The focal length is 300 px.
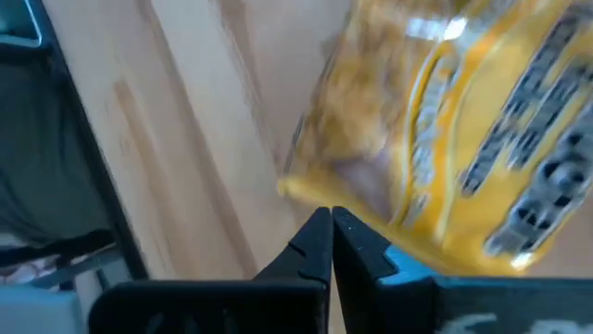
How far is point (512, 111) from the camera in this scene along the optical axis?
9.8 cm

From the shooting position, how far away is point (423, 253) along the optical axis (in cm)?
11.7

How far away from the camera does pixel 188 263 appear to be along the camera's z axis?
20.6 cm

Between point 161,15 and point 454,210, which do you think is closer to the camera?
point 454,210

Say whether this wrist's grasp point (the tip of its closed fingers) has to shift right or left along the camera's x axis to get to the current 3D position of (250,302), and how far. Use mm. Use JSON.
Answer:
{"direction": "left", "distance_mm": 17}

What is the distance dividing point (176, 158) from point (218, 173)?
0.112 ft

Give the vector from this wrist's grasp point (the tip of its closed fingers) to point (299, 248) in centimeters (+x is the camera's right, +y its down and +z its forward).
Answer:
(-1.1, 0.1, -3.7)

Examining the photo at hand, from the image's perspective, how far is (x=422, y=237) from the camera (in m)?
0.116

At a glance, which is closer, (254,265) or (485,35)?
(485,35)

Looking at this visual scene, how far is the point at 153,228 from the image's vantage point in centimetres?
21.4

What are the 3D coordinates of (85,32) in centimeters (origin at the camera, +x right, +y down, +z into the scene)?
(-15.7, -9.8, 21.5)

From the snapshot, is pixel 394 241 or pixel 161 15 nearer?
pixel 394 241

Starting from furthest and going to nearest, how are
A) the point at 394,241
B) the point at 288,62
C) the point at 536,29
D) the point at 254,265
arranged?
the point at 254,265 > the point at 288,62 > the point at 394,241 > the point at 536,29

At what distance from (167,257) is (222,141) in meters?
0.098

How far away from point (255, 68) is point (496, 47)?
0.117 m

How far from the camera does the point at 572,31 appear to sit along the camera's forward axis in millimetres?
92

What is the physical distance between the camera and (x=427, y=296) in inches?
1.54

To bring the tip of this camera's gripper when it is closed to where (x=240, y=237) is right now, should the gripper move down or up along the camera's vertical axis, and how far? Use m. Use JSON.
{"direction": "down", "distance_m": 0.025}

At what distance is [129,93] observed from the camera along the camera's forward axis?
20.7 centimetres

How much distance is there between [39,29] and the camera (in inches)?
8.53

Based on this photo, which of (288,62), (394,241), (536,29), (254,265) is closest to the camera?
(536,29)

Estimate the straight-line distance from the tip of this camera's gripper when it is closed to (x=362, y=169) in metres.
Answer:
0.024

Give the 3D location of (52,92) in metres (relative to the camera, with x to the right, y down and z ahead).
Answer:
(-0.195, -0.059, 0.232)

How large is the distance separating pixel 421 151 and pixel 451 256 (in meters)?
0.042

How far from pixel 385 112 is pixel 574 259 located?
0.103m

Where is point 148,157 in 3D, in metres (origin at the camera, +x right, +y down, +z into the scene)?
(-0.106, -0.008, 0.207)

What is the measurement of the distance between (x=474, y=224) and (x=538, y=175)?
0.084 ft
